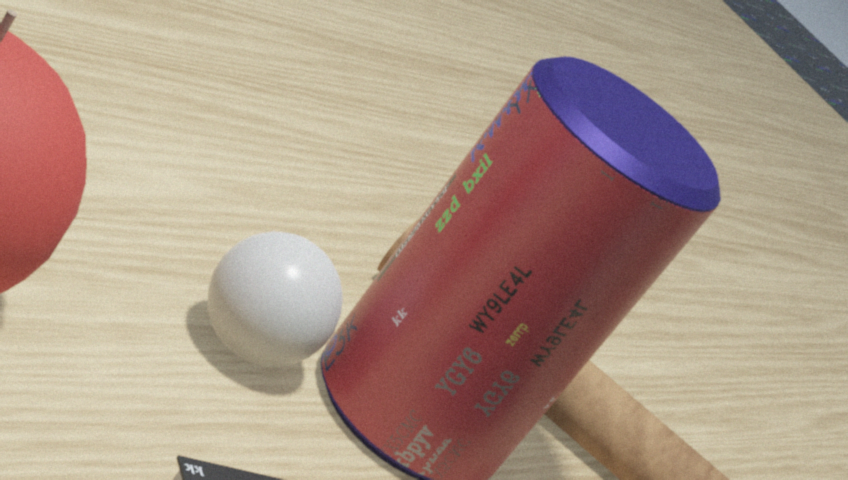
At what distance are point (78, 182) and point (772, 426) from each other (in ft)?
1.213

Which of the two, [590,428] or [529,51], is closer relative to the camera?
[590,428]

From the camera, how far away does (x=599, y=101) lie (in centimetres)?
46.6

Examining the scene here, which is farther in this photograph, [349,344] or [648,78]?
[648,78]

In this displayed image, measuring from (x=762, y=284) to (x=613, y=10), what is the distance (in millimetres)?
298

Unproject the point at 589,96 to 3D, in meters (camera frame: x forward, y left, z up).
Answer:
(0.465, -0.046, 0.040)

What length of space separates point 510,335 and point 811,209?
54.2 cm

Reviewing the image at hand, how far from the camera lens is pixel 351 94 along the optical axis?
27.57 inches

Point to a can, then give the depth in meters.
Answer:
(517, 272), 0.461 meters

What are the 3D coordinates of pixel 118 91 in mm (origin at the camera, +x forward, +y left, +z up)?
(580, 107, 52)

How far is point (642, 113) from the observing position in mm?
481

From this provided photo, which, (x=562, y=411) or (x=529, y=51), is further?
(x=529, y=51)

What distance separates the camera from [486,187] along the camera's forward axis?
0.464 m

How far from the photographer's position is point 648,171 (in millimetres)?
447

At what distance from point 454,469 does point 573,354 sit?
0.051 meters

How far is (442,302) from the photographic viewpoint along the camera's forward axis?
472 mm

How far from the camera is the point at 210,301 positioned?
0.482 meters

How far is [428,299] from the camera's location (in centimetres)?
47.5
